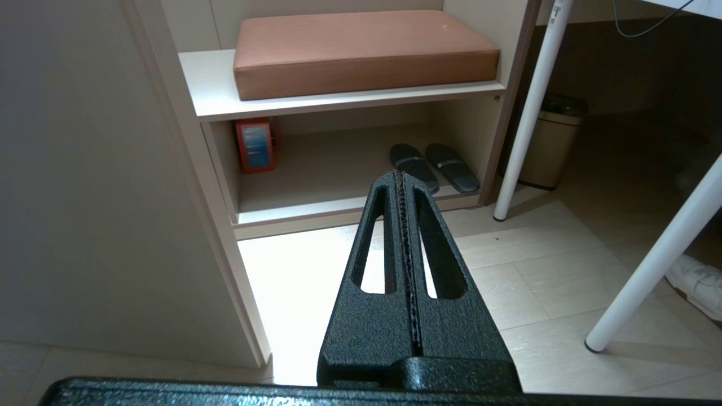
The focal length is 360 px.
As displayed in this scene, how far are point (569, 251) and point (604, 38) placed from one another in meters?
1.10

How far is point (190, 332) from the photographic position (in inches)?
29.68

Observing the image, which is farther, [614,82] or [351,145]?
[614,82]

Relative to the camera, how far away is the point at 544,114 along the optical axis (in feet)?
3.93

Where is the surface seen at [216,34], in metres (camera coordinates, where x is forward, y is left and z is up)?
(1.221, 0.488, 0.566)

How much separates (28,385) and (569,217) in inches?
61.06

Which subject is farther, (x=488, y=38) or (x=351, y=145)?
(x=351, y=145)

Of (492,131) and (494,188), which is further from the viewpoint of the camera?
(494,188)

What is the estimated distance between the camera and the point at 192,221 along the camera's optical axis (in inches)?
21.08

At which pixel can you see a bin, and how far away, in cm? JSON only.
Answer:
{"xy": [549, 141], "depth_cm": 124.9}

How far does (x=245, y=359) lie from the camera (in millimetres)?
811

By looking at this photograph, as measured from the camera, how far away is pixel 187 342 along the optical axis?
78.5 centimetres

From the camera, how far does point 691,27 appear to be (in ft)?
5.41

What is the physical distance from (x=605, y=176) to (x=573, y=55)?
609 millimetres

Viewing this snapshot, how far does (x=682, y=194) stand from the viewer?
1.30 m

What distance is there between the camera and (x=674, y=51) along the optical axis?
5.650ft

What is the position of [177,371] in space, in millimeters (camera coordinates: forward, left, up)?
(823, 418, -383)

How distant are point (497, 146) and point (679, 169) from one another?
2.884ft
